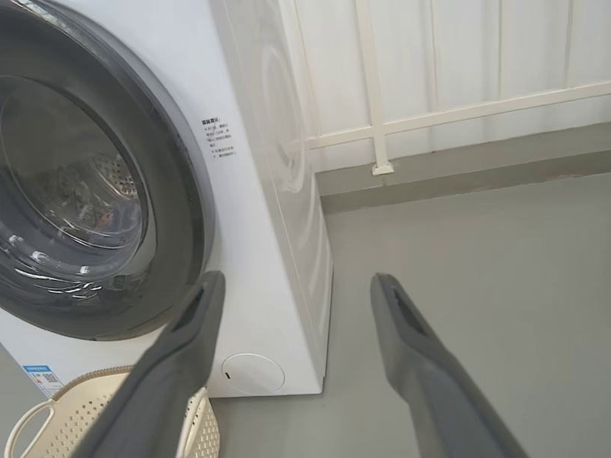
> How far would I have to move to get from pixel (377, 5) to pixel (569, 227) in a straight line? [metres] Roughly is fine.
0.78
> How far apart are pixel (566, 47) and pixel (475, 283) in real space, point to point? [metres] Roughly is fine.
0.79
> Distance of pixel (276, 101) from the lens? [metres] Roughly is fine.
0.55
> Along the viewing direction, how far away is pixel (384, 178)? [metres] Roughly is fine.
1.19
